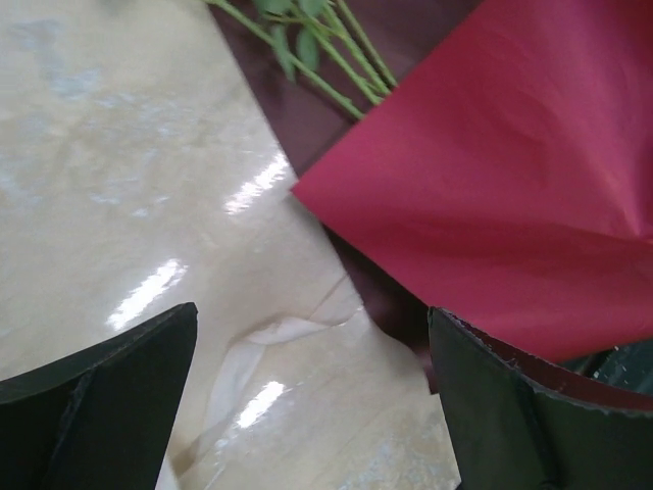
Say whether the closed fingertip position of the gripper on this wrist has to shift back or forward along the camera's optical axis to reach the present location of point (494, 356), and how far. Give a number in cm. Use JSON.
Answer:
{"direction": "back", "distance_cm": 5.3}

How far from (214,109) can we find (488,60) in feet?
0.734

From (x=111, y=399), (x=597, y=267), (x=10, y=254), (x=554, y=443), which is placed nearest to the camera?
(x=554, y=443)

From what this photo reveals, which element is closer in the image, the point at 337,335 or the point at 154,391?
the point at 154,391

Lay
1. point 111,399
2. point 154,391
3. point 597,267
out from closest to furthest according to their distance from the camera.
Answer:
point 111,399, point 154,391, point 597,267

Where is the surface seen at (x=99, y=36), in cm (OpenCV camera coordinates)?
(-16.0, -14.5, 26.9)

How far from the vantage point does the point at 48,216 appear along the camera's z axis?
0.261 meters

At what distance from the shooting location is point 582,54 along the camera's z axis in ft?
1.061

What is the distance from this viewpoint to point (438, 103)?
0.308 m

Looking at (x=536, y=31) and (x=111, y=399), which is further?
(x=536, y=31)

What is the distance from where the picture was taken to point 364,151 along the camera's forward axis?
0.942 feet

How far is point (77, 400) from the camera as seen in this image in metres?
0.077

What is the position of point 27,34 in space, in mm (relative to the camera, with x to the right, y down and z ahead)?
(-202, -141, 260)

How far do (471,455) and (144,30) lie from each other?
0.318m

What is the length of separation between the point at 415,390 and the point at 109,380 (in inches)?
10.63

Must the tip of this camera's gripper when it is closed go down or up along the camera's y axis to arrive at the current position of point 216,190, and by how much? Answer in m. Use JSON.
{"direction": "up", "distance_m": 0.066}

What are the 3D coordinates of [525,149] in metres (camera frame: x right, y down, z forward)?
(0.160, -0.082, 0.327)

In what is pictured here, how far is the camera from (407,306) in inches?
12.34

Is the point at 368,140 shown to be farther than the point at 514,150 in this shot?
No

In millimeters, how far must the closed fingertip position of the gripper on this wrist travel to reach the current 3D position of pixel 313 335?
158

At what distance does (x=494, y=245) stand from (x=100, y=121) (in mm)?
296

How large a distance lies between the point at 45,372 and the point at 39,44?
0.275 metres

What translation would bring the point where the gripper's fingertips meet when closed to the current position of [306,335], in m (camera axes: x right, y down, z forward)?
(-0.012, 0.041, 0.151)

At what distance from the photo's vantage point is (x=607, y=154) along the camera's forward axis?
33.3 cm

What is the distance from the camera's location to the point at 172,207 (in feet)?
0.915

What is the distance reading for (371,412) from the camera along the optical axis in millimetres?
309

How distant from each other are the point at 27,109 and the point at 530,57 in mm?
379
